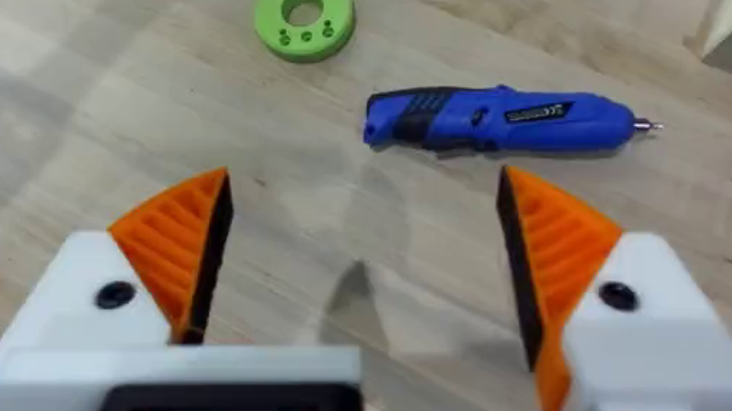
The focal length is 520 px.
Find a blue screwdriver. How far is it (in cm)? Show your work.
Position in the image: (434, 118)
Opposite edges: (367, 116), (649, 120)
Size in pixels = sqrt((649 - 367)^2 + (120 - 116)^2) = 282 px
Real size ≈ 22.2 cm
Depth = focal length * real size / size in pixels = 520 * 22.2 / 282 = 40.9 cm
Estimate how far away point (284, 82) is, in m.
0.468
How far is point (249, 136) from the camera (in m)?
0.456
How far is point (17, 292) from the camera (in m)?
0.440
